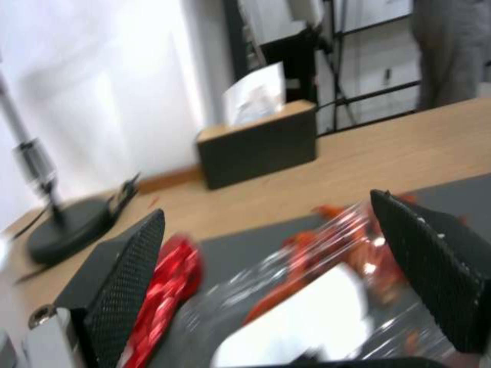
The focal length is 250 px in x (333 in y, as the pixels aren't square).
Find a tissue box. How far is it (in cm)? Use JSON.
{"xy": [258, 144], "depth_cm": 50.3}
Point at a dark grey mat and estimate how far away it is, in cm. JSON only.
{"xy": [240, 252], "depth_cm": 35.8}
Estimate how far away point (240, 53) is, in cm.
65.0
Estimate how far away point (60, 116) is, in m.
0.570
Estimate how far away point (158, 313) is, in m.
0.258
